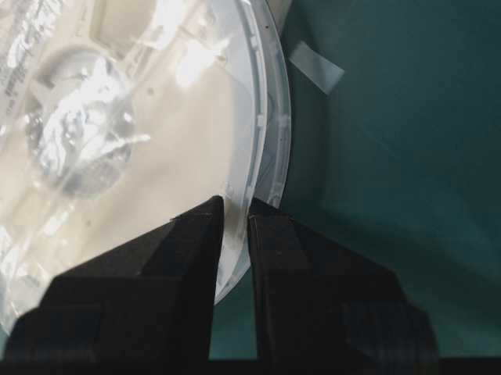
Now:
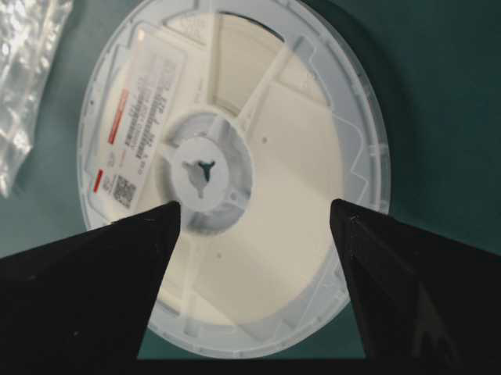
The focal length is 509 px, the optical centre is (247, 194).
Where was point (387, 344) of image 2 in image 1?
on the gripper
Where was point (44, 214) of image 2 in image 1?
out of view
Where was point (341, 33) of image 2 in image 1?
out of view
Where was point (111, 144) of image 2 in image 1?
out of view
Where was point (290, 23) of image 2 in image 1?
out of view
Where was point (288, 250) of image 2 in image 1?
out of view
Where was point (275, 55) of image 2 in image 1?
out of view
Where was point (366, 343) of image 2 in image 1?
on the gripper
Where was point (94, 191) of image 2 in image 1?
out of view
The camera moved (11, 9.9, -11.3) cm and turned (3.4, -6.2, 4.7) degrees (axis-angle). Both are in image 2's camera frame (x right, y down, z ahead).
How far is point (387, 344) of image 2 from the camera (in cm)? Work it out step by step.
Same point in image 1: it moves with the camera, so can't triangulate
Estimated depth ~ 11.3 cm
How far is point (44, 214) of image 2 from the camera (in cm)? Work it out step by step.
Same point in image 1: out of view, so can't triangulate
Estimated depth ~ 33.0 cm
